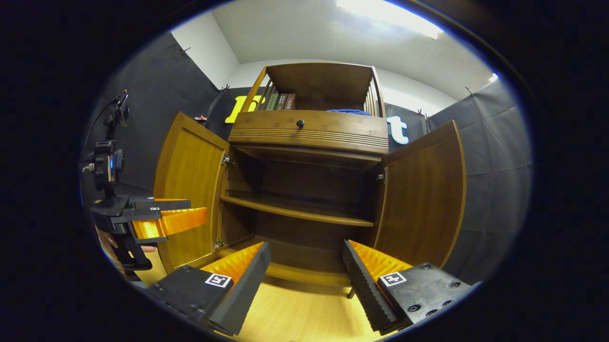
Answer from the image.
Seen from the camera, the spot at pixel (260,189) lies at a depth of 32 in.
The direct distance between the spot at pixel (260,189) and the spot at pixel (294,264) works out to 19 in.
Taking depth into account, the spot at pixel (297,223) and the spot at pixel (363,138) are 23 in apart.
